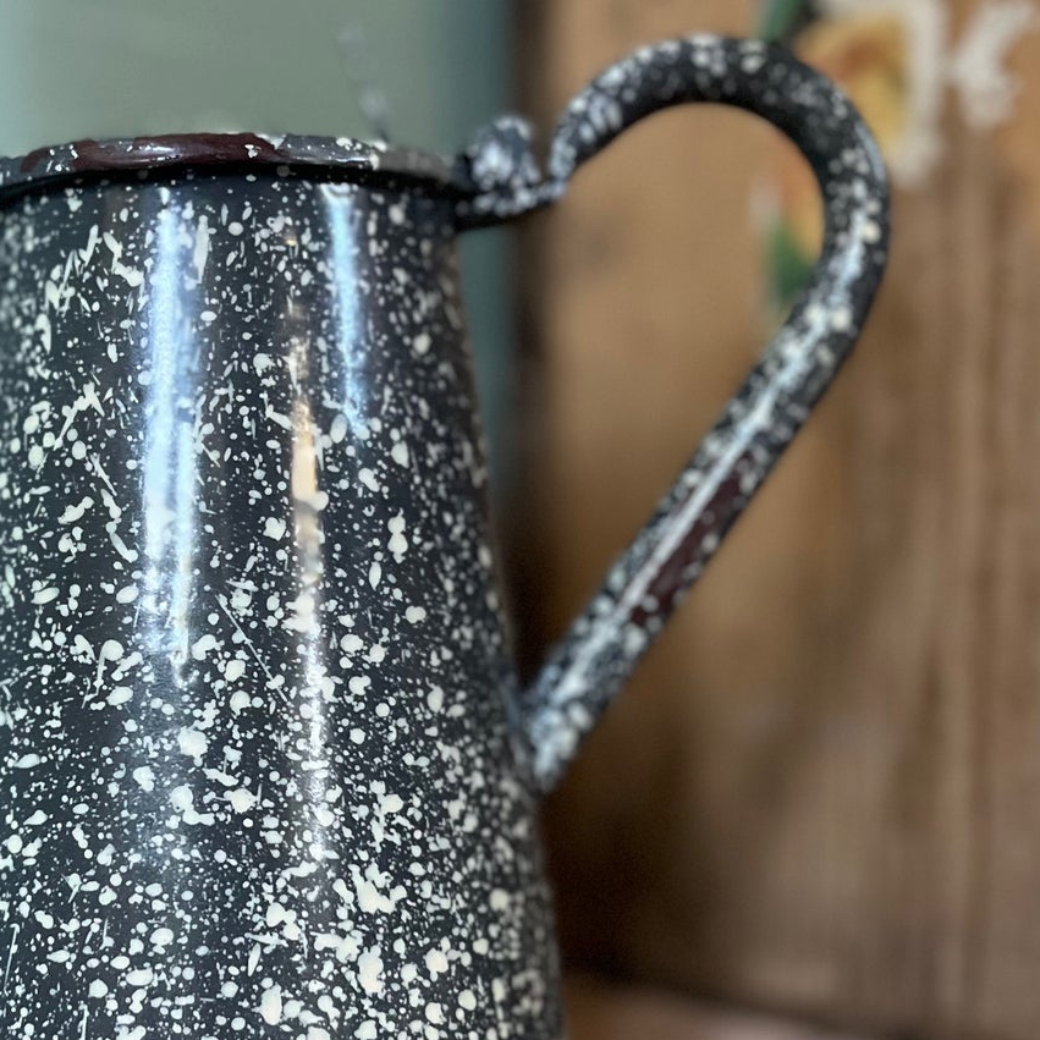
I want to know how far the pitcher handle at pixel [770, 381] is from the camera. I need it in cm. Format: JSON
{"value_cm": 45.1}
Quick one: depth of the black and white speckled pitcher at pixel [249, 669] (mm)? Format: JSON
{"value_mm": 415}
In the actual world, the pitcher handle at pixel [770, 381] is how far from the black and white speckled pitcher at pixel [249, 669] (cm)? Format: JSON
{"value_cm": 10.8}
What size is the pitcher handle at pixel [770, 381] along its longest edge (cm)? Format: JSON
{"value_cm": 13.3}
